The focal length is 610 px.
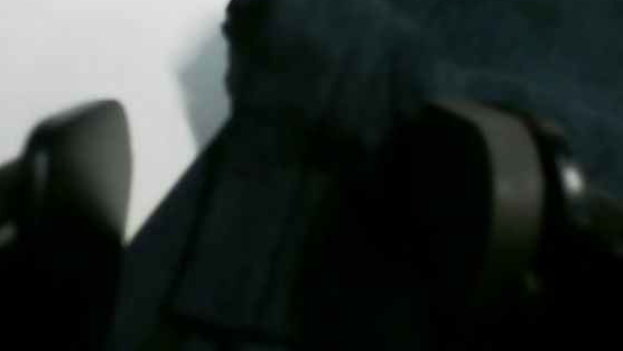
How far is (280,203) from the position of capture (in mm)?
110

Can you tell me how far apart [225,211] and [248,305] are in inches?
0.67

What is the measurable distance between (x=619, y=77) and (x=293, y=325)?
0.09 metres

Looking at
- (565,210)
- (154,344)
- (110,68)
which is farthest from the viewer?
(110,68)

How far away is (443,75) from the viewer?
0.389 feet

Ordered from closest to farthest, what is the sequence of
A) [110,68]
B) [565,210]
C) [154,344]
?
1. [565,210]
2. [154,344]
3. [110,68]

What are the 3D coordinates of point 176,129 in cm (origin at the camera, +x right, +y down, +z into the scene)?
(-2.9, -1.0, 12.8)

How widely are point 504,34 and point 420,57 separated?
0.073 ft

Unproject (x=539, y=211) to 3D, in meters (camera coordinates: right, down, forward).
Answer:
(0.029, 0.005, 0.081)

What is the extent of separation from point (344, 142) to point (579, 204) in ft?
0.15

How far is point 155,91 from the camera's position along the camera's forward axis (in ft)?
0.43

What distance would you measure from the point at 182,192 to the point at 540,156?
6.2 cm

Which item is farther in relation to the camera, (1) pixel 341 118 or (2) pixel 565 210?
(1) pixel 341 118

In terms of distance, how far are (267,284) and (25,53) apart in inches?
2.93

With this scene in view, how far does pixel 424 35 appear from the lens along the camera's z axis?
4.82 inches

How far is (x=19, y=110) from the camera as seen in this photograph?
125 millimetres

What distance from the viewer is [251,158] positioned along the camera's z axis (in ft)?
0.36

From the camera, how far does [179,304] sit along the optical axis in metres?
0.10

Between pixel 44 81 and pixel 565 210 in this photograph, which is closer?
pixel 565 210

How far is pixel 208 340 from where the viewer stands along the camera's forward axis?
4.10 inches

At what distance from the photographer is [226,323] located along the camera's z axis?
0.10 meters

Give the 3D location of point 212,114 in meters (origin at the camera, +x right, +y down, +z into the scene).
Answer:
(-0.022, -0.013, 0.131)

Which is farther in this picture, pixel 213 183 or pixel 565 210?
pixel 213 183
